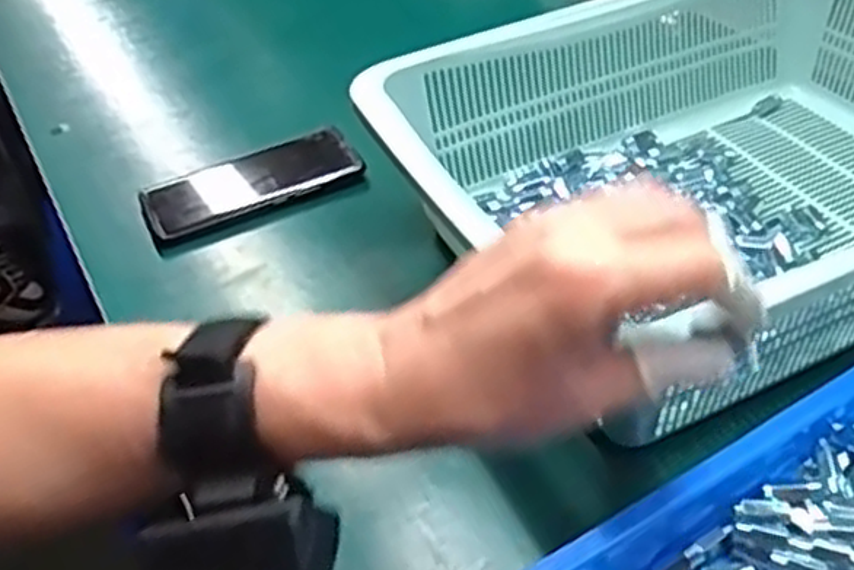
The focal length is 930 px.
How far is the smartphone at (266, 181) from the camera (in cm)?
72.8
